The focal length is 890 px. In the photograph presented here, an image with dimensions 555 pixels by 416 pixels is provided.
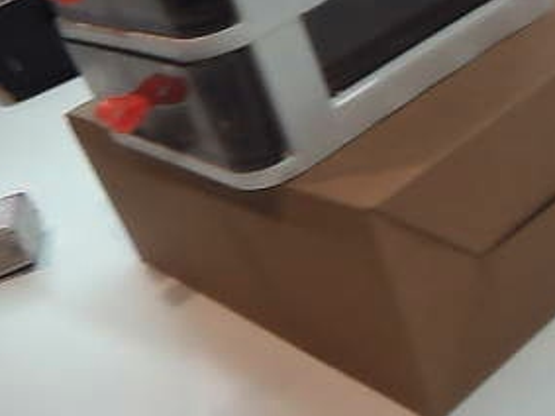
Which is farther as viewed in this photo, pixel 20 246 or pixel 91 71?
pixel 20 246

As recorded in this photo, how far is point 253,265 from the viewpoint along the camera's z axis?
0.37 metres

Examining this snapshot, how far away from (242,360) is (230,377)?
1.1cm

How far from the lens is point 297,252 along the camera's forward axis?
0.33m

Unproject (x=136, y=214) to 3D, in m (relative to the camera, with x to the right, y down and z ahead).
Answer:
(-0.071, 0.004, 0.461)

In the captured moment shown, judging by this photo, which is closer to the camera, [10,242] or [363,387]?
[363,387]

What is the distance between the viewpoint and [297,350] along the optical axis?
1.249ft

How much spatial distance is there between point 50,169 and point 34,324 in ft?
0.72

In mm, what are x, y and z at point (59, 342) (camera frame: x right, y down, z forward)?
(-107, 67, 453)

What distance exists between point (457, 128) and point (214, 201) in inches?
4.38

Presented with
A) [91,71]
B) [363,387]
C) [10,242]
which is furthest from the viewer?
[10,242]

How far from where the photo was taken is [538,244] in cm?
32.8

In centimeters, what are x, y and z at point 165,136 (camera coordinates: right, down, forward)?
(-4.4, -2.9, 36.2)

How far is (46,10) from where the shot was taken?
3.391ft

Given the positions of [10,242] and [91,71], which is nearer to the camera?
[91,71]

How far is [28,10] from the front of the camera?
107.0cm

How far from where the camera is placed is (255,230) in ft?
1.16

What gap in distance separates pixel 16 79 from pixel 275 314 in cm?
56.8

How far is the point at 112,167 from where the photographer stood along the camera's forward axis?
448mm

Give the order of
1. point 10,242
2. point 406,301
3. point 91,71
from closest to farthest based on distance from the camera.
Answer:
1. point 406,301
2. point 91,71
3. point 10,242

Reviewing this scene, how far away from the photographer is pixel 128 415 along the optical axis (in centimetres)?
38.2

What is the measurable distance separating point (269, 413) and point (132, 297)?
0.462 ft

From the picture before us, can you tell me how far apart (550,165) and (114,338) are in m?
0.23
